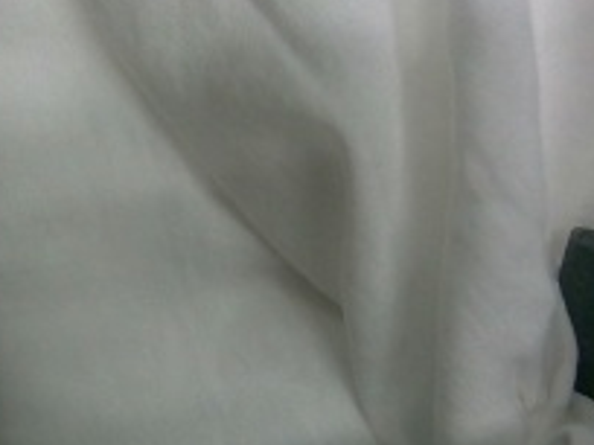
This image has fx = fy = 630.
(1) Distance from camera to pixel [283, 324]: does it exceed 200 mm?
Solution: No.
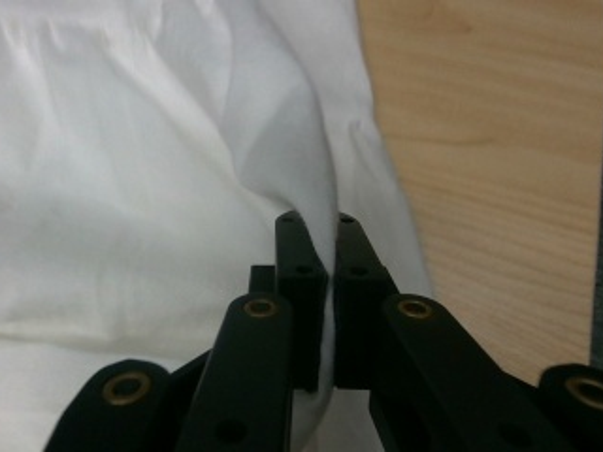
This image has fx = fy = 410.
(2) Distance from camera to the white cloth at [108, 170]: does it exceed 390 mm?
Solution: No.
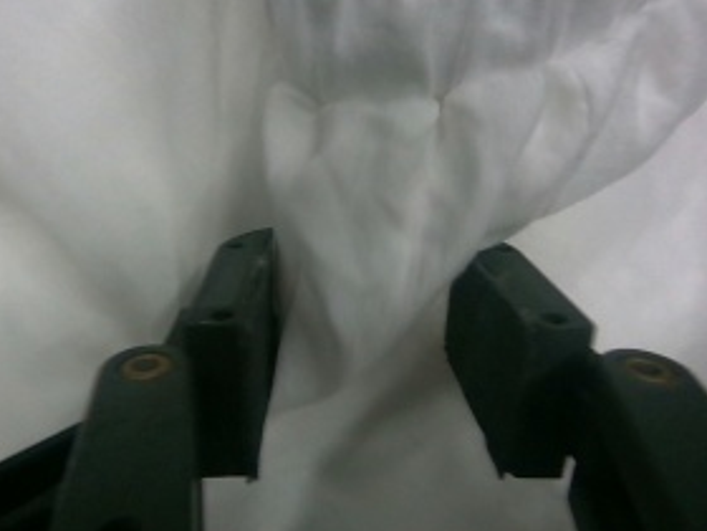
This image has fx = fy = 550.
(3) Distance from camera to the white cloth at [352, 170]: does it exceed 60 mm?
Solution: Yes.
